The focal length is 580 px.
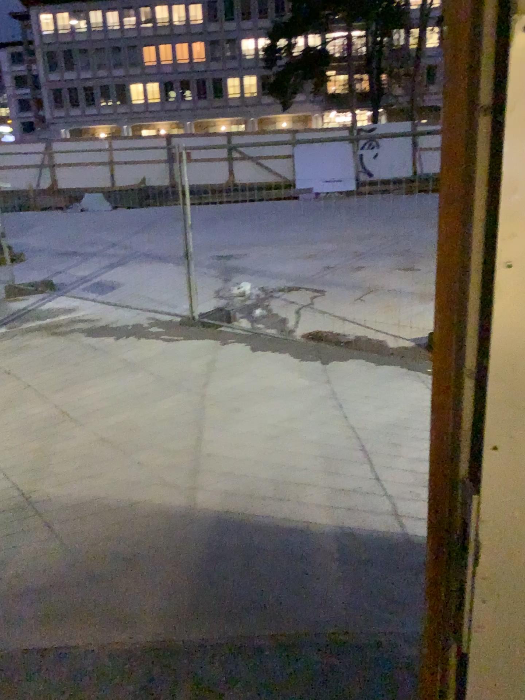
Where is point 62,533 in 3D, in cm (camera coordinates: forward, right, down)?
(254, -87, 84)

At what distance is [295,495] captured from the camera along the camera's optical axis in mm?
2746

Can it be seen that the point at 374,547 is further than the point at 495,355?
Yes

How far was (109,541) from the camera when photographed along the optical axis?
245 cm

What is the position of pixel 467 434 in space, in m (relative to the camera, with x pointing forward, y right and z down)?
(0.65, 0.23, 0.10)

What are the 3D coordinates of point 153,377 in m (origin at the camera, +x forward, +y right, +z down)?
(4.60, -0.86, 0.28)

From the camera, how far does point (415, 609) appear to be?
195 centimetres

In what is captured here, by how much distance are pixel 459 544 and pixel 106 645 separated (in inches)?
61.6

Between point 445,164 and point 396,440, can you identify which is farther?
point 396,440

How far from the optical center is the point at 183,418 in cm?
376

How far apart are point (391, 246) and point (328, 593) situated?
124 inches

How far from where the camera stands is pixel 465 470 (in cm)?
66

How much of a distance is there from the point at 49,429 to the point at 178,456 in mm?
1019

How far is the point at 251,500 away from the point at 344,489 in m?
0.45

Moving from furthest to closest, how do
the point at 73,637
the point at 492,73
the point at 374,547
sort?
the point at 374,547, the point at 73,637, the point at 492,73

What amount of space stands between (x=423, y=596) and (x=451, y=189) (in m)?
0.56

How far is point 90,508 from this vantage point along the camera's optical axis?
2.73 meters

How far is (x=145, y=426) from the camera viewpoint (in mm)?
3676

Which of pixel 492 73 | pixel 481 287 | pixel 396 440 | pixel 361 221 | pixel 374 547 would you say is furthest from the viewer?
pixel 361 221

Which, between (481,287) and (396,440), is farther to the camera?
(396,440)

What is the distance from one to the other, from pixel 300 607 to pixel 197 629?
361mm

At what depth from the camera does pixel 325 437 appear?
334 centimetres

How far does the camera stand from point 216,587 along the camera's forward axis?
6.96 feet
